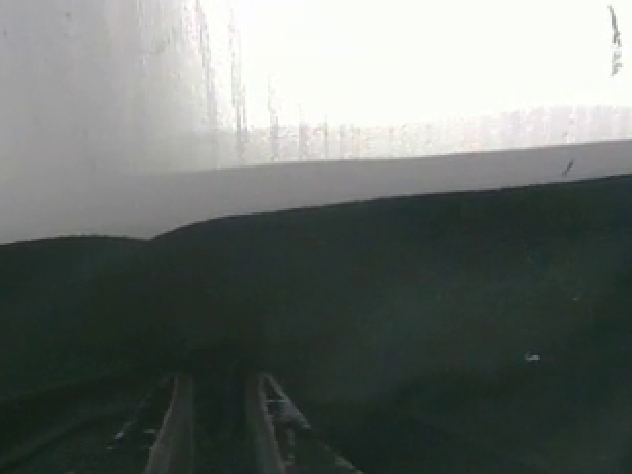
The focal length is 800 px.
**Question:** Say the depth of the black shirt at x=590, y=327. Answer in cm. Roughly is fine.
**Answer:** ~16 centimetres

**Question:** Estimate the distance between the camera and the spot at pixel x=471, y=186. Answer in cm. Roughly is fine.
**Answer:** ~16 centimetres

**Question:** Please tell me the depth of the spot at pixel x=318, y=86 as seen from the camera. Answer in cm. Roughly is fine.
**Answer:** ~14 centimetres

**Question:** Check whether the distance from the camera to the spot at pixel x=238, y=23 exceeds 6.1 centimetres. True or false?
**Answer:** true

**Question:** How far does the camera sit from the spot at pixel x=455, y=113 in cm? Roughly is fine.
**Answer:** ~15 centimetres

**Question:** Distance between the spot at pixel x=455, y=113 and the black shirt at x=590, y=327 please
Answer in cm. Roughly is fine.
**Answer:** ~5 centimetres

